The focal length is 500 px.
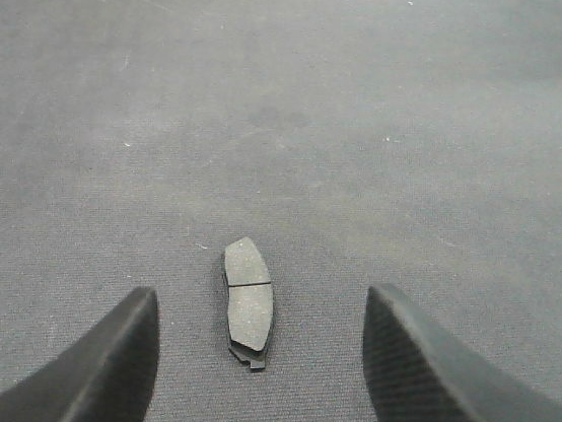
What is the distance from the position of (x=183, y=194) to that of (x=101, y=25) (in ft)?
1.24

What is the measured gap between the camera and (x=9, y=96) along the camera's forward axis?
0.55 m

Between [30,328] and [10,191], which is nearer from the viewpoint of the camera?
[30,328]

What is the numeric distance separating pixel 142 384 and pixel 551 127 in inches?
24.46

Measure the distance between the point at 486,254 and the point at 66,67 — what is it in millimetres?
517

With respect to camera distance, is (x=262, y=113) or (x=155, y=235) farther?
(x=262, y=113)

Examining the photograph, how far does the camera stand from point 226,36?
0.71 m

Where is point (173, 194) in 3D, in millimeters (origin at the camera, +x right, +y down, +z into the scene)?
(-99, -16, 461)

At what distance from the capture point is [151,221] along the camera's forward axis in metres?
0.43

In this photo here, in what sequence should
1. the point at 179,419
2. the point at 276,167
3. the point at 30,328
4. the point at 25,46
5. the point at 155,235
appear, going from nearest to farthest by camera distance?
the point at 179,419 → the point at 30,328 → the point at 155,235 → the point at 276,167 → the point at 25,46

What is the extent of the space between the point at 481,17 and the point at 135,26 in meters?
0.56

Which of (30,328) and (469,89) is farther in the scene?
(469,89)

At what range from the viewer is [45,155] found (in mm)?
484

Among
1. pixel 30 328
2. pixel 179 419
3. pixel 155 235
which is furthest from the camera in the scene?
pixel 155 235

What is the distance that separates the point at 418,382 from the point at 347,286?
0.32m

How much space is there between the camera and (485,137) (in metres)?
0.57

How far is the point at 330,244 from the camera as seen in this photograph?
434 mm

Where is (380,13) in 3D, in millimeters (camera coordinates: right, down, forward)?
(162, -320, 811)

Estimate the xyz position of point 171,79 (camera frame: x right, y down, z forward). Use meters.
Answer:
(-0.134, -0.161, 0.607)

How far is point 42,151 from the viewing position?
0.49 m

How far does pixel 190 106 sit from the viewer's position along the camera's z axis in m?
0.57

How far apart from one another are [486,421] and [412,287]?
350 millimetres

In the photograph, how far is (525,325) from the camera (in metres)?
0.39
